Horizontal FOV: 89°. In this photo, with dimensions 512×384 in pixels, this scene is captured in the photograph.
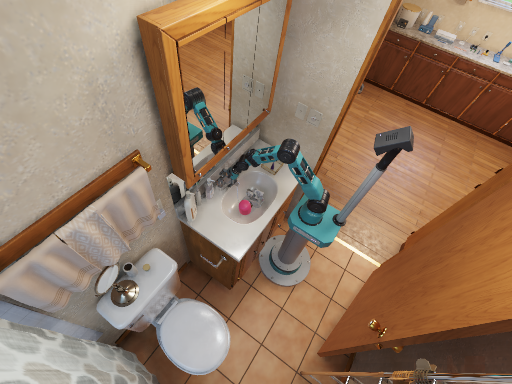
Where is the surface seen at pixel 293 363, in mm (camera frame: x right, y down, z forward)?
(285, 1303, 1992)

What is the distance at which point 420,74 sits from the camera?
148.25 inches

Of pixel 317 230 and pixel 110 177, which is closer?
pixel 110 177

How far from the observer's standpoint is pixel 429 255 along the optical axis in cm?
150.4

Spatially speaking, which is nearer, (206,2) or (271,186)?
(206,2)

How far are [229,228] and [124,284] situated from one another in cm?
64.7

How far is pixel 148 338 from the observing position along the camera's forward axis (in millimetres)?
1978

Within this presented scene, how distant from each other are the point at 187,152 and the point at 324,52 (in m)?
0.91

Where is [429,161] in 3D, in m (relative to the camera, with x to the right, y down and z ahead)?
(2.263, -0.398, 3.418)

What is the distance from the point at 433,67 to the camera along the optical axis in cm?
362.5

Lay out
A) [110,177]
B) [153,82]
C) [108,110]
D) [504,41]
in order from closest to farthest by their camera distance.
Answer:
1. [108,110]
2. [153,82]
3. [110,177]
4. [504,41]

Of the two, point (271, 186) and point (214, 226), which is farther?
point (271, 186)

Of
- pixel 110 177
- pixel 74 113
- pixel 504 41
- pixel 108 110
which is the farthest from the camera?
pixel 504 41

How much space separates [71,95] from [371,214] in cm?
280.5

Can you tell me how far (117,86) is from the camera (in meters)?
0.83

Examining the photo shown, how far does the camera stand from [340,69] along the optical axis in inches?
55.27

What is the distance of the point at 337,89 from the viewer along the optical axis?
1487 millimetres

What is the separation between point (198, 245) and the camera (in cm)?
186.2

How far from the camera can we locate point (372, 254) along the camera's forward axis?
2.58m

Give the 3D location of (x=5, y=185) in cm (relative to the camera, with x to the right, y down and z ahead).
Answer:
(-67.2, -1.7, 70.3)

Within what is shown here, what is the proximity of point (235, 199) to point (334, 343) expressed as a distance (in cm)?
122.3

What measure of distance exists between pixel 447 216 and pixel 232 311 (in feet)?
6.21

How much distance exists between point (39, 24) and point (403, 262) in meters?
2.15
